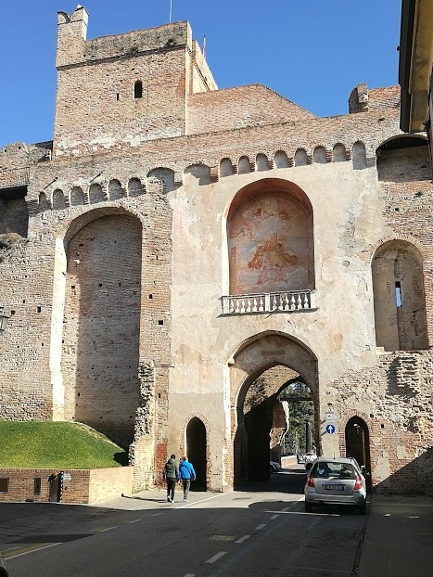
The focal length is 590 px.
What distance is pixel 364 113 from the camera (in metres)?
24.1

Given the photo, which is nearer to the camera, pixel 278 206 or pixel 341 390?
pixel 341 390

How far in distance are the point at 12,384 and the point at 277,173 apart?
1445 centimetres

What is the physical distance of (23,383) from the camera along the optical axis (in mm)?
25353

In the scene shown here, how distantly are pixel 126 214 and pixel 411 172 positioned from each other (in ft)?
40.0

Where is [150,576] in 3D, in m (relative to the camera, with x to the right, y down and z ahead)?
(-0.90, 3.96, 8.05)

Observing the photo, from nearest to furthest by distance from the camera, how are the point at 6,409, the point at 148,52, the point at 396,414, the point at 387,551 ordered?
the point at 387,551 → the point at 396,414 → the point at 6,409 → the point at 148,52

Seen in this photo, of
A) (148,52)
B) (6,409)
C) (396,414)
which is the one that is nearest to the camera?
(396,414)

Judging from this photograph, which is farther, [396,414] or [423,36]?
[396,414]

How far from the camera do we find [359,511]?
51.1 feet

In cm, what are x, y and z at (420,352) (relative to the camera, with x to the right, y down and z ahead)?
(730, 228, 2137)

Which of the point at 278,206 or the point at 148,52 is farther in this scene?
the point at 148,52

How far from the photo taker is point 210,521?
13.8 metres

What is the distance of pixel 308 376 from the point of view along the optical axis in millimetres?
22716

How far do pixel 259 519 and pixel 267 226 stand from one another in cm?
1399

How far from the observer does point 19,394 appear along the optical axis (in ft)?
82.8

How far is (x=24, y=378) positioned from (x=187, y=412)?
7678mm

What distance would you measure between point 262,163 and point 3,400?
592 inches

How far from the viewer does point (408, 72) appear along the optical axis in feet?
40.8

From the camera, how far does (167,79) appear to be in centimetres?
3033

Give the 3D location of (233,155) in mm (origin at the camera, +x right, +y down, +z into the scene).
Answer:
(701, -5618, 25255)

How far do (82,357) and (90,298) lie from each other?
2.74m

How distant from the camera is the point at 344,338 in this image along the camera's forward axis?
22061 mm
